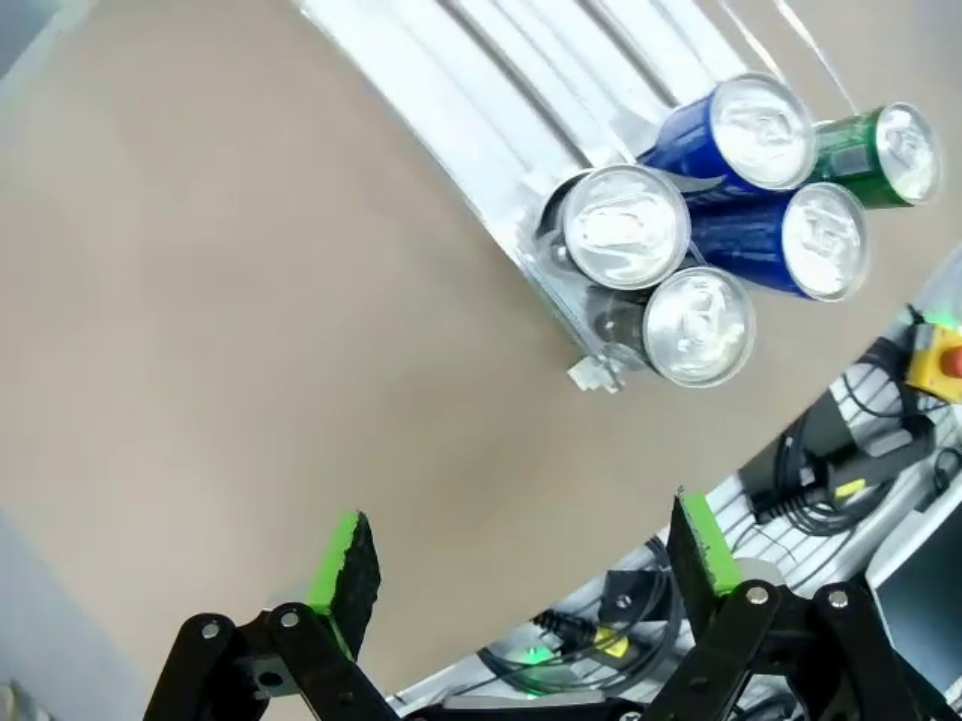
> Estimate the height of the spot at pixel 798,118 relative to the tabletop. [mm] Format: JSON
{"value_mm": 140}
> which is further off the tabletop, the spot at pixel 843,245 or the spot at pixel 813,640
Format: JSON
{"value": "spot at pixel 813,640"}
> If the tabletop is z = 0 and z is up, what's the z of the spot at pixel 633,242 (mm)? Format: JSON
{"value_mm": 124}
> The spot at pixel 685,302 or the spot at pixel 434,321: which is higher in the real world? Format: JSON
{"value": "spot at pixel 685,302"}
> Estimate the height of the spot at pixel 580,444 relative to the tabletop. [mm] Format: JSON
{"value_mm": 0}
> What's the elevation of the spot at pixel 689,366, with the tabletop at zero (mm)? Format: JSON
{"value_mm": 124}
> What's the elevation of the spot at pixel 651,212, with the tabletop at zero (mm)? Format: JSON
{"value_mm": 124}
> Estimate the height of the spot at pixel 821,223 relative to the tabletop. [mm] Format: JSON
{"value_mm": 140}
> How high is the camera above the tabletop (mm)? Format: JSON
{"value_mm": 338}
